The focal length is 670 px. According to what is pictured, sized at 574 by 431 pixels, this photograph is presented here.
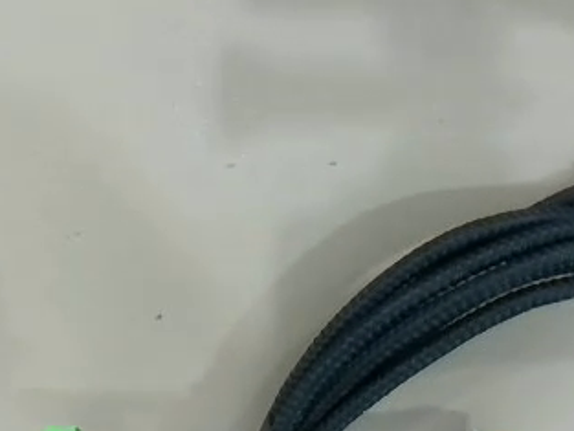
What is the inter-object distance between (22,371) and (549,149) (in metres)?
0.154

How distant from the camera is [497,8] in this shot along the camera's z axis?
12.7 cm

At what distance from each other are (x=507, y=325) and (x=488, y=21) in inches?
2.59

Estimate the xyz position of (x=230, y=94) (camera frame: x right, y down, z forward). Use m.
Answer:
(-0.013, -0.027, 0.147)

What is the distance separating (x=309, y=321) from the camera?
154 mm

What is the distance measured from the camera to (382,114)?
138 millimetres

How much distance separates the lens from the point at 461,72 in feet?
0.433

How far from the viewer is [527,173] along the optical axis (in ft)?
0.435

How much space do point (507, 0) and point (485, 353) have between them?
0.077 meters

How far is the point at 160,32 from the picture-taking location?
0.148m

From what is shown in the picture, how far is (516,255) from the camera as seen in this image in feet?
0.422

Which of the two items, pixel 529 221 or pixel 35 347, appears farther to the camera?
pixel 35 347

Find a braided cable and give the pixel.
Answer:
(573,285)

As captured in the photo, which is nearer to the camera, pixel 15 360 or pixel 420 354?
pixel 420 354

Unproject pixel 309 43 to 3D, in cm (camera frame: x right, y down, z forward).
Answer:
(0.4, -3.7, 13.9)

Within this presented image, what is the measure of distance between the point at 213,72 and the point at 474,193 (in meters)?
0.063

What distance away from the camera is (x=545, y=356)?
0.140 meters
